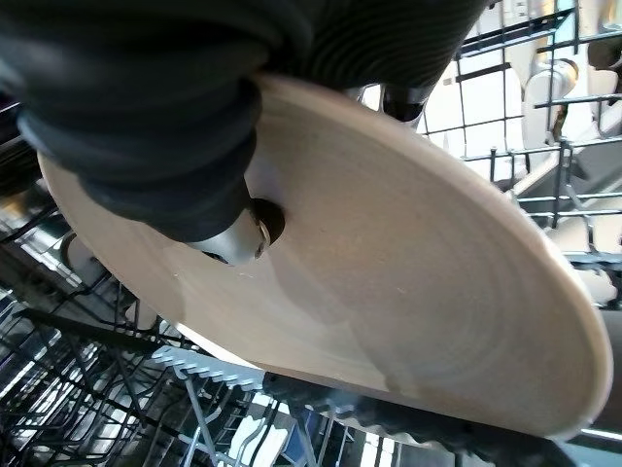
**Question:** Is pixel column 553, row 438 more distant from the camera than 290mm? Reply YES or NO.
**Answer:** NO

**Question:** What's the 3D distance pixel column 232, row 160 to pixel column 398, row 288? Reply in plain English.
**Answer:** I'd say 80mm.

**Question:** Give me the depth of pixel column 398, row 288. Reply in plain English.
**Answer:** I'd say 114mm.

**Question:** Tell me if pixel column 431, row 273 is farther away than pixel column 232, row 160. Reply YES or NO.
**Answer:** YES

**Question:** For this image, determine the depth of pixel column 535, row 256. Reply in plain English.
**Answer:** 73mm.

